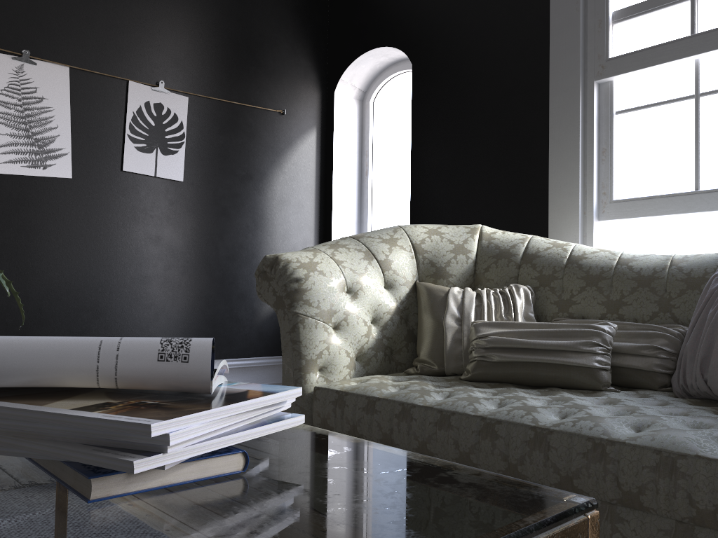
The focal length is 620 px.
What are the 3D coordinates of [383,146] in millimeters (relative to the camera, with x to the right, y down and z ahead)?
(199, -1076, 4963)

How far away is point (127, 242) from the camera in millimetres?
3862

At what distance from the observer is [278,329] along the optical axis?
463 cm

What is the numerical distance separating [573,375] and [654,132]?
62.0 inches

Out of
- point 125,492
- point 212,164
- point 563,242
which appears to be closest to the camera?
point 125,492

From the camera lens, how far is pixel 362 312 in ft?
8.63

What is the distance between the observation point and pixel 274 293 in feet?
8.37

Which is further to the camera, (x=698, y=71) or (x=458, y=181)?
(x=458, y=181)

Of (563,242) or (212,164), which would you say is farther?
(212,164)

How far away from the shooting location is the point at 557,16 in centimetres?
334

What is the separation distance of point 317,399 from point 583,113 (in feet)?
6.81

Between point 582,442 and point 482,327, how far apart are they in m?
0.86

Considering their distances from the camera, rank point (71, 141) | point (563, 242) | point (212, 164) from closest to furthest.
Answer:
point (563, 242), point (71, 141), point (212, 164)

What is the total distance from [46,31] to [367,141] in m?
2.40

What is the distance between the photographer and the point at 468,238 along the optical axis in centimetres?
293

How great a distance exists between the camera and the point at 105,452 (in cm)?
54

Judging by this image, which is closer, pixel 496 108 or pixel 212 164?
pixel 496 108

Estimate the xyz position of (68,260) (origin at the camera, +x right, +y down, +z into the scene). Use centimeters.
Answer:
(-169, -12, 362)

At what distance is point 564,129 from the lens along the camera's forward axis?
329 cm

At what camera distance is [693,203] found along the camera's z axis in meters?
2.88

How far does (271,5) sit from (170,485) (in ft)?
15.2

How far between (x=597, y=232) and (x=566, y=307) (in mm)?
796

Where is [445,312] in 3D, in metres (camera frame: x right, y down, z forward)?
(0.36, 0.13, 2.58)
